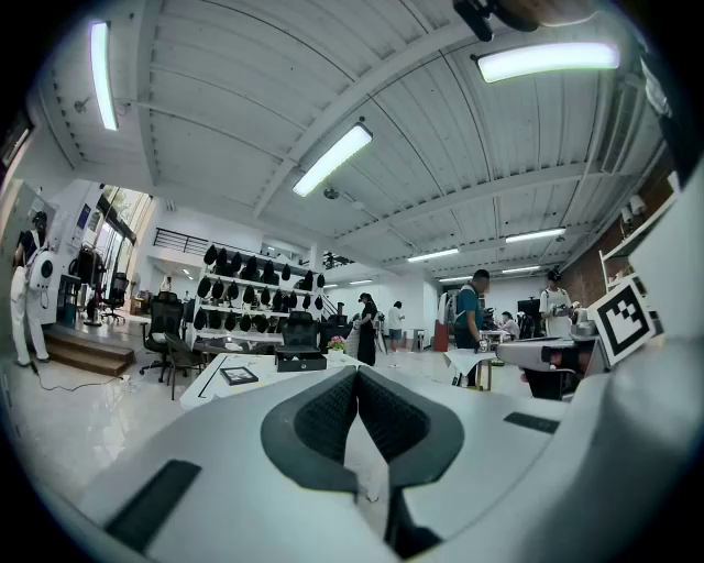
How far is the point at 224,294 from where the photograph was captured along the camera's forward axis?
6.535 feet

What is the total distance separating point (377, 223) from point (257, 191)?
220.0 centimetres

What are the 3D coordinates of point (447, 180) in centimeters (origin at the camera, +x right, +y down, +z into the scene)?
(126.8, -141.9, 190.9)

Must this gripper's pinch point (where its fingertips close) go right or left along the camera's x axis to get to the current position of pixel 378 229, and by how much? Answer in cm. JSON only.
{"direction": "right", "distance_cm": 44.8}

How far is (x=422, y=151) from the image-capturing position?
5.019 feet

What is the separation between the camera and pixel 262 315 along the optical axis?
2208 mm

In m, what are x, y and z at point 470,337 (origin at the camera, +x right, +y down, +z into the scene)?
(1.394, 0.649, 1.732)

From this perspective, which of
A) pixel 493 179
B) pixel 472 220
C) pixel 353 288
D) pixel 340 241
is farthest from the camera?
pixel 353 288

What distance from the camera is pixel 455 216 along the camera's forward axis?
8.587ft

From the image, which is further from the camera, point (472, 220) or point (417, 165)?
point (472, 220)

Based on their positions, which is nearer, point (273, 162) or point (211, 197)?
point (273, 162)

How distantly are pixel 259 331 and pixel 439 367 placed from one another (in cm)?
345.0

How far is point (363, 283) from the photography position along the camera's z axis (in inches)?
236.57

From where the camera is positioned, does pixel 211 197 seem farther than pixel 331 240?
No

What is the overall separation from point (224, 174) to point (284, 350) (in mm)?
2707

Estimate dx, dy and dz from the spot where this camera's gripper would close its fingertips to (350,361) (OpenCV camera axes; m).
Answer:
(-0.036, 0.413, 0.833)

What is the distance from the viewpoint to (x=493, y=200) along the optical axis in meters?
2.051

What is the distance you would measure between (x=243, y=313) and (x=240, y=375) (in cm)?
189.1

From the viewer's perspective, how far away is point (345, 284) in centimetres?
650.6

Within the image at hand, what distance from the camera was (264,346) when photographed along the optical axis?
180.2cm

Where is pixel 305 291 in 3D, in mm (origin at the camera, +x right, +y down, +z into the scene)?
(-853, 144, 2782)

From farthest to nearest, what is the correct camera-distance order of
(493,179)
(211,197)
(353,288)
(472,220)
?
(353,288), (472,220), (211,197), (493,179)

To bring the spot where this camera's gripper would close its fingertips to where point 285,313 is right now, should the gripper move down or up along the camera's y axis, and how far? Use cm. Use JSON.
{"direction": "down", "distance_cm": 41.1}

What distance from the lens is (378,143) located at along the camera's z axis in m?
1.508

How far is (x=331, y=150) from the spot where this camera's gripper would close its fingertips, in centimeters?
179.0

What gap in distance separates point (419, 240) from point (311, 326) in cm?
304.5

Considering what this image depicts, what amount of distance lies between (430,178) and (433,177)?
48mm
